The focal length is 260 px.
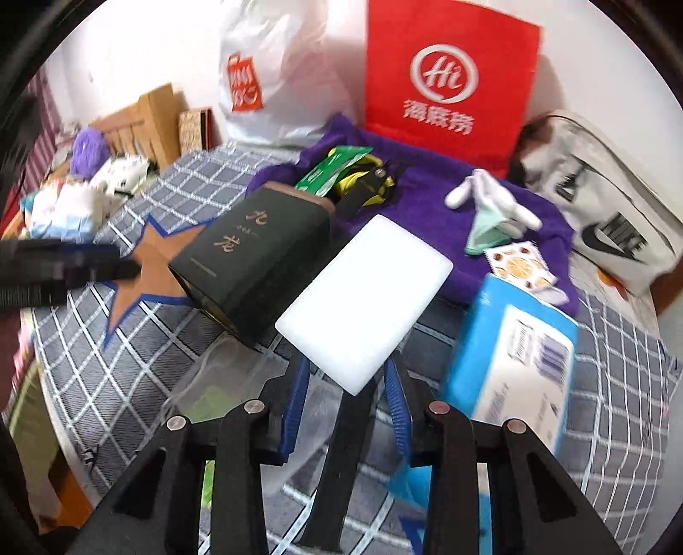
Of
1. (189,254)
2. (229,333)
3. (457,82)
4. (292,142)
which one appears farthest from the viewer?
(292,142)

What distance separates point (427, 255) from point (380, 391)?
4.10 inches

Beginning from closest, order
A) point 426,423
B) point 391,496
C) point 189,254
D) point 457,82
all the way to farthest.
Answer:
1. point 426,423
2. point 391,496
3. point 189,254
4. point 457,82

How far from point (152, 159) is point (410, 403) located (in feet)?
4.074

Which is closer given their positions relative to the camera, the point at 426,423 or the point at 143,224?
the point at 426,423

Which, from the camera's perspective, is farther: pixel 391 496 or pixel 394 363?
pixel 391 496

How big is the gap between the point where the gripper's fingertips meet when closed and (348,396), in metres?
0.053

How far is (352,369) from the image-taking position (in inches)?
4.12

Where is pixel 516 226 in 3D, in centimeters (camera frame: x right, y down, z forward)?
(19.4, -7.4, 25.1)

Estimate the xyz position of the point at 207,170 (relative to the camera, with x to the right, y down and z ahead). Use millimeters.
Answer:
(-225, -193, 348)

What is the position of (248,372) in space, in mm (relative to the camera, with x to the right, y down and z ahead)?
(-74, 61, 180)

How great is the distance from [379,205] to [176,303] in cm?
23.9

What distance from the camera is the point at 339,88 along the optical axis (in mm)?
314

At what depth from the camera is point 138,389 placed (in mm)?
160

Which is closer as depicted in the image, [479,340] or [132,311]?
[479,340]

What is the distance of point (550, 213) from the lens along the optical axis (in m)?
0.261

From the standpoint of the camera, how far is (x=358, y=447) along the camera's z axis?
0.149 meters

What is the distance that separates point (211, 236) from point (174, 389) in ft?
0.409

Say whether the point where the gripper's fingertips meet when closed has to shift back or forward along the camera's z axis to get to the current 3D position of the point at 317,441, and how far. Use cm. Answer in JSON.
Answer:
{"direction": "forward", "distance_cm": 2.5}

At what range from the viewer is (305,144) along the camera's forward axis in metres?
0.368

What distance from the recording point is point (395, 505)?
127 mm

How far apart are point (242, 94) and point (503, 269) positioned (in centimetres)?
42.2

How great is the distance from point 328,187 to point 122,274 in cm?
21.0

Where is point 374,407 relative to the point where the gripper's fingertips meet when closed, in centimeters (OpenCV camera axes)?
(1.8, 4.4, 4.0)

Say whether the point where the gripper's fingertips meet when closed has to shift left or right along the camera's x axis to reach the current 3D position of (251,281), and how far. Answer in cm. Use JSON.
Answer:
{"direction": "left", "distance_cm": 6.2}

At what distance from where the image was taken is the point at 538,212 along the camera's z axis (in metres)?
0.271

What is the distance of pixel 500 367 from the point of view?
0.127 meters
